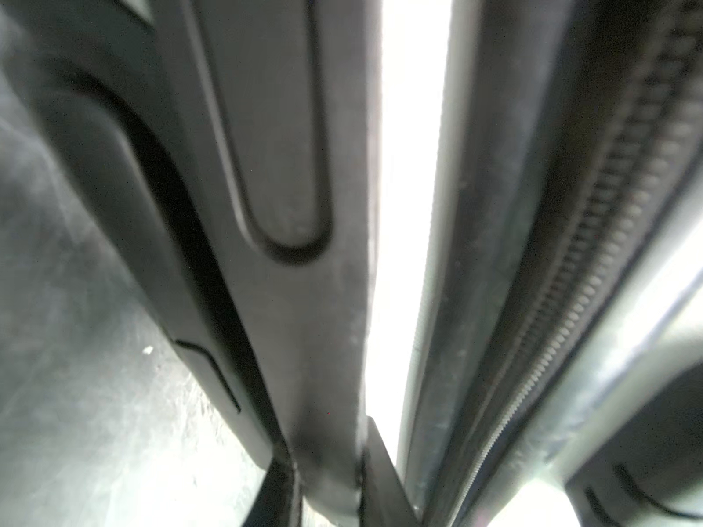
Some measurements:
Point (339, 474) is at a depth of 6.6 cm.
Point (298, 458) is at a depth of 6.5 cm.
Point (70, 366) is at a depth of 7.3 cm.
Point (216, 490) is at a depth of 13.8 cm.
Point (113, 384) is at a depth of 8.5 cm.
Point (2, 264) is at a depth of 5.9 cm.
